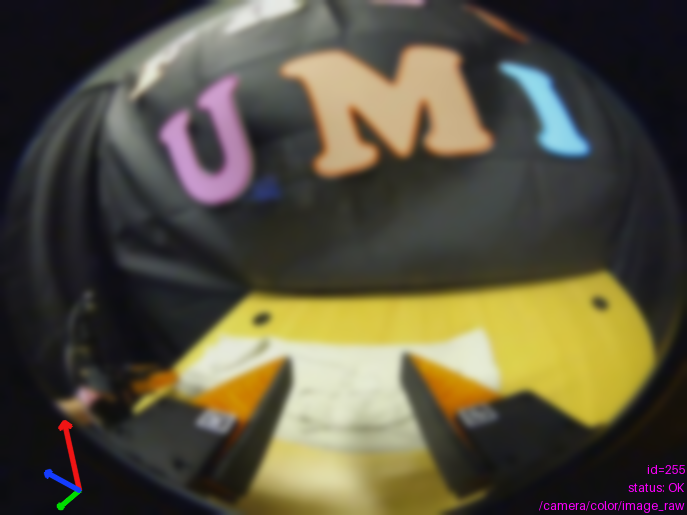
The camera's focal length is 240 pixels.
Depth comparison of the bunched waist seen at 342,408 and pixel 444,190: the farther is pixel 444,190.
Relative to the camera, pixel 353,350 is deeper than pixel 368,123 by 6.9 centimeters.
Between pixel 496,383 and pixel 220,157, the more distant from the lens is pixel 220,157.
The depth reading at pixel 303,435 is 24.3 centimeters.
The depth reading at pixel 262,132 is 36.4 centimeters.
